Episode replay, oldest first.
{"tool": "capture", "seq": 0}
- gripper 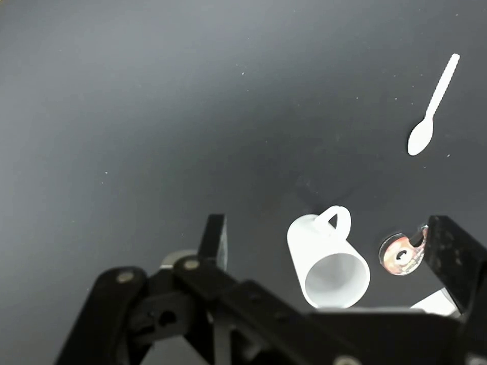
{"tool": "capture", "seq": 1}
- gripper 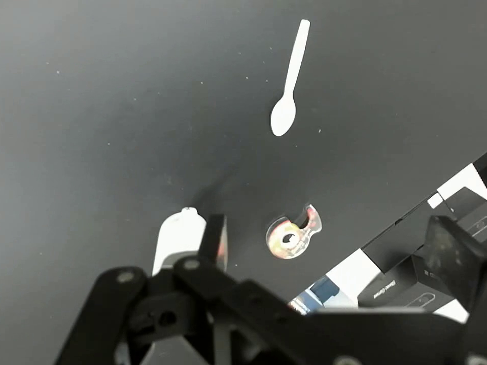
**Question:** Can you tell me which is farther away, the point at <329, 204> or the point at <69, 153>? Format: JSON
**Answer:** {"estimate": "point at <329, 204>"}

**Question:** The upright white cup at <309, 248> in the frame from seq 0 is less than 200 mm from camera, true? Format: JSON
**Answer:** {"estimate": false}

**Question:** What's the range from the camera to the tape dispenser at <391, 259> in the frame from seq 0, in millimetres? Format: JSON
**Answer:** {"estimate_mm": 578}

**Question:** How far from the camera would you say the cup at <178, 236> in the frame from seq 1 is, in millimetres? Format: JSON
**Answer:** {"estimate_mm": 458}

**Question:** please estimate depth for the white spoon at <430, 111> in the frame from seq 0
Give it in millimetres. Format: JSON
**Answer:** {"estimate_mm": 521}

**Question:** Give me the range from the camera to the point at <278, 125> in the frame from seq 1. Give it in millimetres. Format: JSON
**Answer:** {"estimate_mm": 498}

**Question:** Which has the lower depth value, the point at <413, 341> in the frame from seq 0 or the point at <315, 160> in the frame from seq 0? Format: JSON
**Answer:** {"estimate": "point at <413, 341> in the frame from seq 0"}

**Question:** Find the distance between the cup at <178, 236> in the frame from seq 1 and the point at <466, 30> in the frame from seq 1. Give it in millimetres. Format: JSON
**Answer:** {"estimate_mm": 473}

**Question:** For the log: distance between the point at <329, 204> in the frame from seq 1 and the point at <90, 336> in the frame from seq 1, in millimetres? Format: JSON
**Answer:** {"estimate_mm": 507}

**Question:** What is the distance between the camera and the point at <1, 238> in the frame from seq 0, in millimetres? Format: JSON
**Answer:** {"estimate_mm": 528}

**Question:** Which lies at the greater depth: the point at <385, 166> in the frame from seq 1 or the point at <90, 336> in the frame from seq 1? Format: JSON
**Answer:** {"estimate": "point at <385, 166> in the frame from seq 1"}

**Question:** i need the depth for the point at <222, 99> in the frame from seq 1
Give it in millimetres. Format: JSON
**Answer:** {"estimate_mm": 472}

